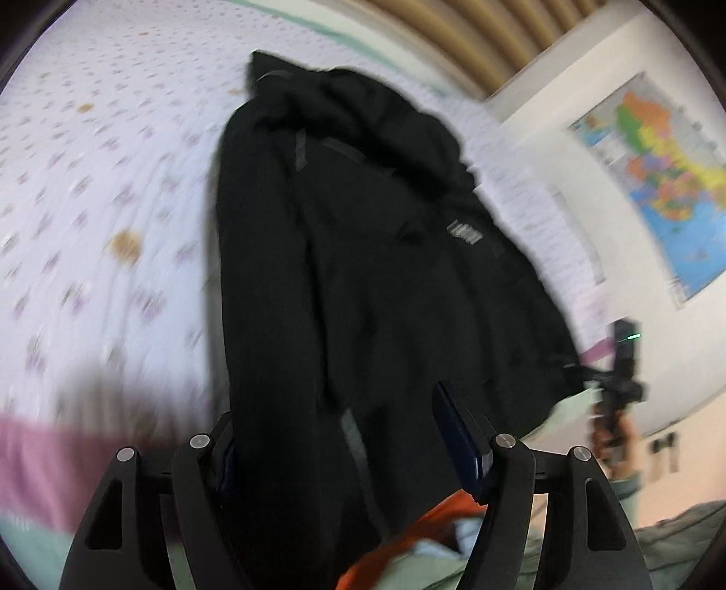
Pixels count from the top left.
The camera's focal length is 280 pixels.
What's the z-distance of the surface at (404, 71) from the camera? about 760 millimeters
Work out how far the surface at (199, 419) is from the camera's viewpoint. about 125 millimeters
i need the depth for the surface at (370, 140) about 297 millimeters
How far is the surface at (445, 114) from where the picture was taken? about 767 millimeters
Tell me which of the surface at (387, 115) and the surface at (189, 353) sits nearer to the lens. the surface at (189, 353)
